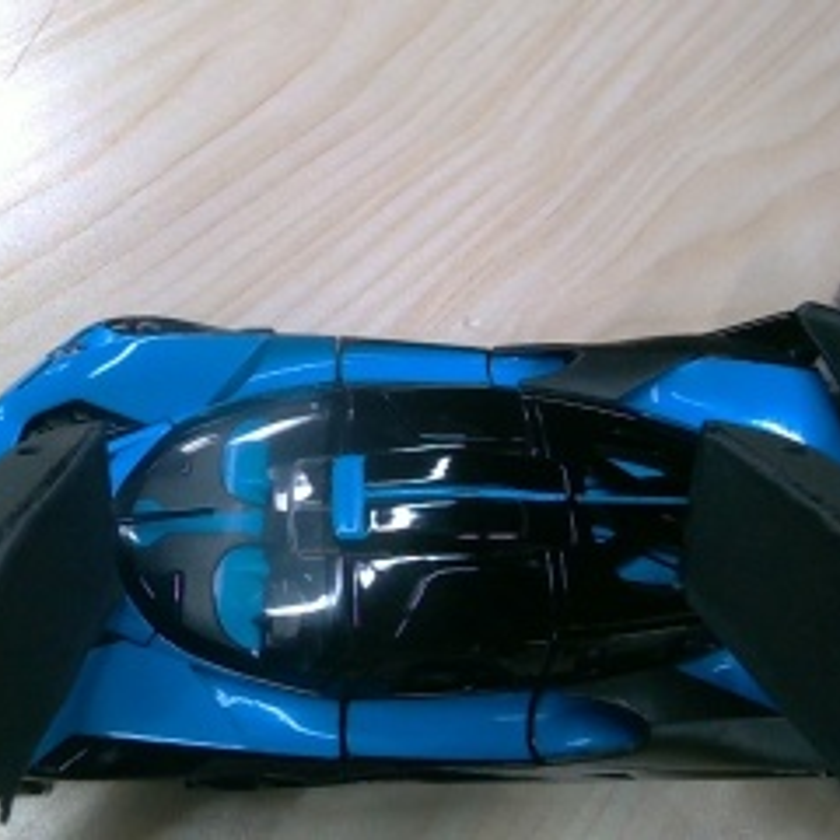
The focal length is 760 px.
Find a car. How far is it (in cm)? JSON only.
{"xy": [404, 610], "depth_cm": 9.4}
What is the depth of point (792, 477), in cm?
7.3
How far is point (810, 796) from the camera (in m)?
0.117
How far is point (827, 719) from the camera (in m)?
0.066
